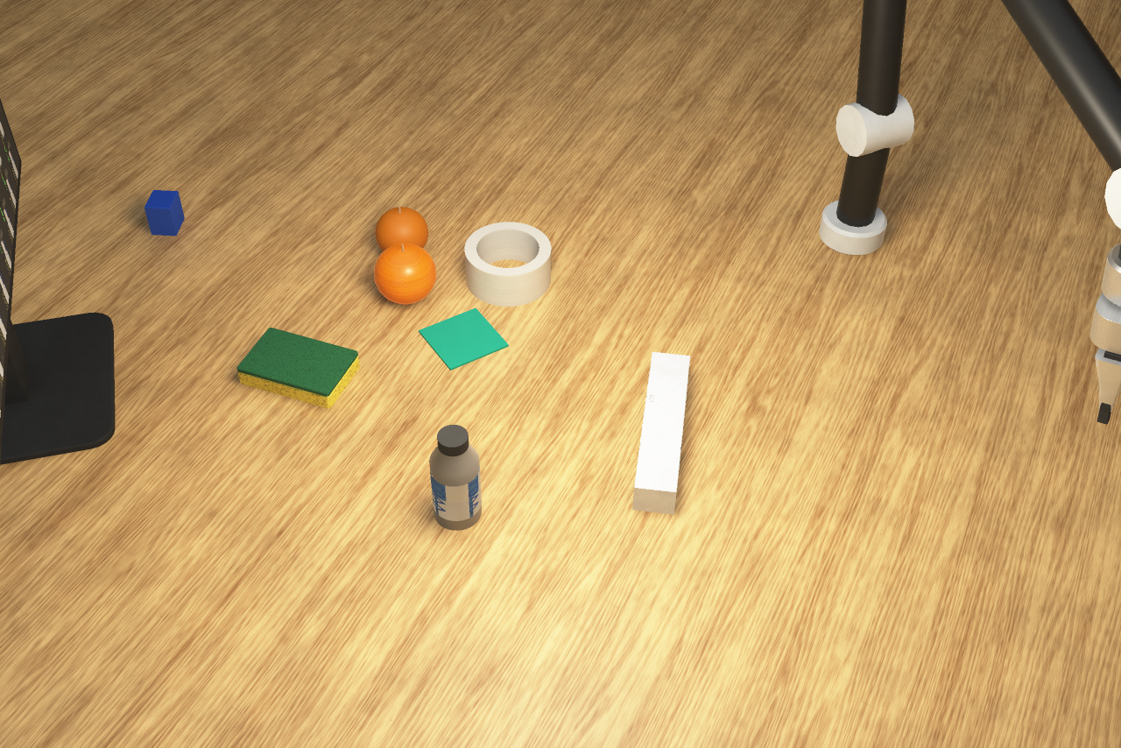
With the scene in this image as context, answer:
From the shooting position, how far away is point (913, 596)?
4.001 ft

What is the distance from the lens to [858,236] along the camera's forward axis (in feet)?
5.173

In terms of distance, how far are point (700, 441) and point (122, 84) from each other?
1074 mm

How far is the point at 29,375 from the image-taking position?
1411 mm

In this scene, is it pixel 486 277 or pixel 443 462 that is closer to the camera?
pixel 443 462

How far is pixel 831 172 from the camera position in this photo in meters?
1.733

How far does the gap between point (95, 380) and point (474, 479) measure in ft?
1.567

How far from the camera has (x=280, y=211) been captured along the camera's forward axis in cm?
165.3

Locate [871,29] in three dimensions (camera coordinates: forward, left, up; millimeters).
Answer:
(1427, -352, 389)

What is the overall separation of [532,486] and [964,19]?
3.997 ft

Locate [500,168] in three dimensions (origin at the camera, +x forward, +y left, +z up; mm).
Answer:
(1730, 82, 281)

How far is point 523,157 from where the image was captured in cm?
175.0

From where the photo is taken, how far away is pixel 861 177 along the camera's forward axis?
5.040 ft

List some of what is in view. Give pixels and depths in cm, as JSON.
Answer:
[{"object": "bottle", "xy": [455, 480], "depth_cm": 121.9}, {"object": "block", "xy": [165, 213], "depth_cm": 158.8}]

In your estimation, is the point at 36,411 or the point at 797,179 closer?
the point at 36,411

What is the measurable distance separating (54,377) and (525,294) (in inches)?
21.32

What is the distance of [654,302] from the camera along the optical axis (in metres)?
1.530

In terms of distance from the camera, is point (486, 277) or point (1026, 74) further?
point (1026, 74)
